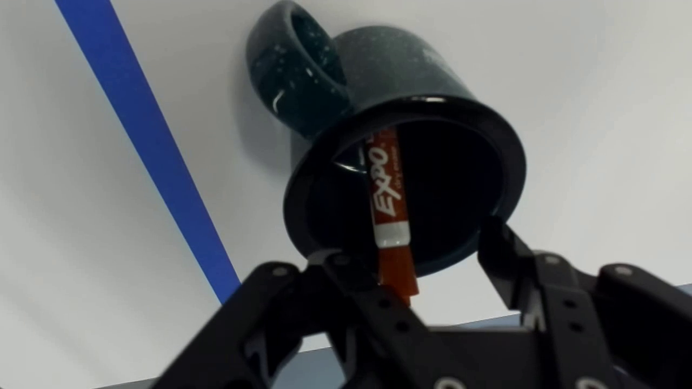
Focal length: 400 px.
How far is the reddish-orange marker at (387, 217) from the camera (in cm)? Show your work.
Actual size ~ 1.6 cm
Edge pixels: (372, 219), (407, 215)
Size in pixels = sqrt((407 - 372)**2 + (219 - 215)**2) = 35 px
Depth = focal length * actual size / size in pixels = 400 * 1.6 / 35 = 18.3 cm
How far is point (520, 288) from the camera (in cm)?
13.0
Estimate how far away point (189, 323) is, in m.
0.36
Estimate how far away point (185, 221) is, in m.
0.28
